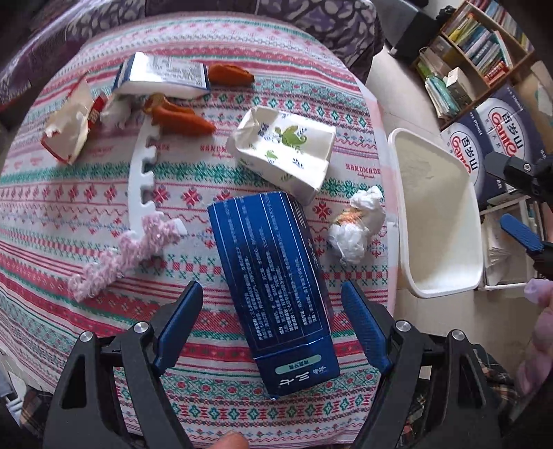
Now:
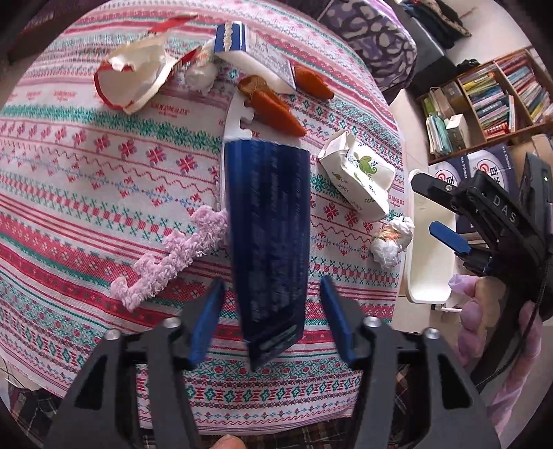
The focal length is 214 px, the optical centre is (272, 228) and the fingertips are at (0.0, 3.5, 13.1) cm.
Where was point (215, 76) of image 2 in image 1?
[129, 109]
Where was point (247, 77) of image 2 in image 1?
[148, 98]
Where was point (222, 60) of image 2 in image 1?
[125, 94]
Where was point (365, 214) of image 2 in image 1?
[299, 196]
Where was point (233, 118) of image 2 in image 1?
[141, 140]
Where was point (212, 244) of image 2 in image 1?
[131, 260]
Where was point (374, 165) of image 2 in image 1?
[302, 133]
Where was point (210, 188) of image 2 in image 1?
[126, 210]
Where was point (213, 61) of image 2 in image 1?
[118, 98]
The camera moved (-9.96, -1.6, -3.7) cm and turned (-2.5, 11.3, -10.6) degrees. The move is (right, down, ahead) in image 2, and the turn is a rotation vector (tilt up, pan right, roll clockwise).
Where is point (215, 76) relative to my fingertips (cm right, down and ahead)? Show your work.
Match in image 1: (129, 109)
Lens distortion: too large to triangulate
Depth ≈ 15.5 cm
Right of the camera ≈ -5.2 cm
Down from the camera ≈ -14.0 cm
From the fingertips = (right, down, depth) − fingertips = (-5.2, -14.0, 15.5) − (0.0, 3.5, 13.1) = (-5.2, -17.5, 2.4) cm
Is that point where the fingertips would close? no
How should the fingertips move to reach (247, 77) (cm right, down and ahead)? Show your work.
Match in image 1: (148, 98)
Lens distortion: too large to triangulate
Depth ≈ 16.1 cm
Right of the camera ≈ -2.3 cm
Down from the camera ≈ -14.1 cm
From the fingertips = (right, down, depth) − fingertips = (-2.3, -14.1, 16.1) − (0.0, 3.5, 13.1) = (-2.3, -17.6, 3.0) cm
Is that point where the fingertips would close? no
